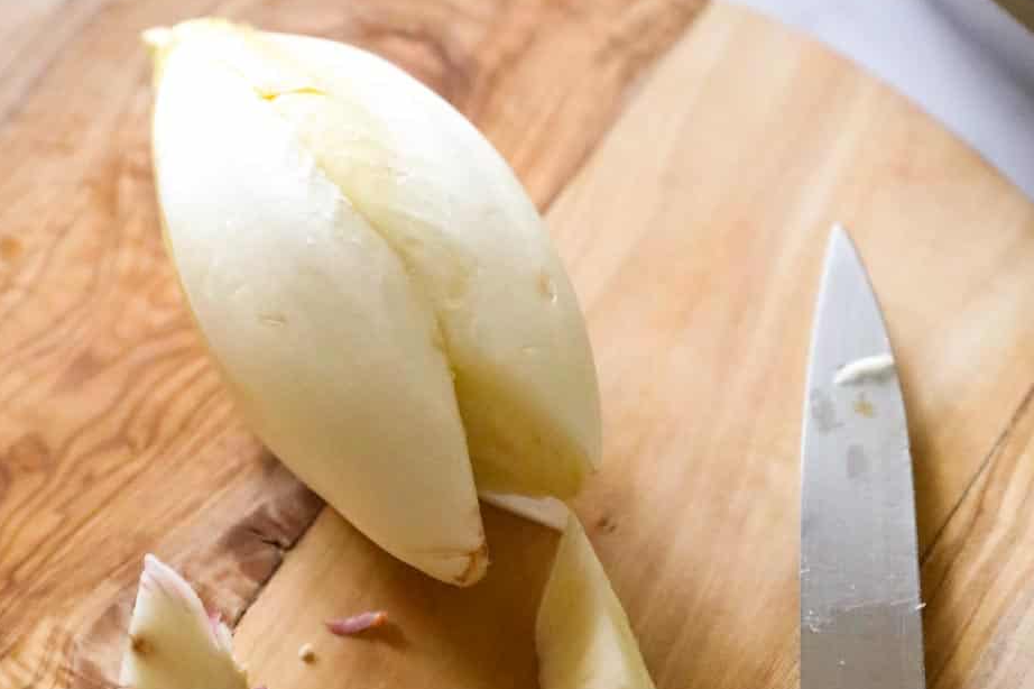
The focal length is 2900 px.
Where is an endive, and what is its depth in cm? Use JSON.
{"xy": [369, 287], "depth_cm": 41.5}
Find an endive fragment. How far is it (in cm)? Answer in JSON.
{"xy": [591, 657], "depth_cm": 42.5}
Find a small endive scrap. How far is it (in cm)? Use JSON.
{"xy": [175, 683], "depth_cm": 42.0}
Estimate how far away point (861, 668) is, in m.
0.424
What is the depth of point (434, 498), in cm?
41.9
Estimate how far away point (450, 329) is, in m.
0.420
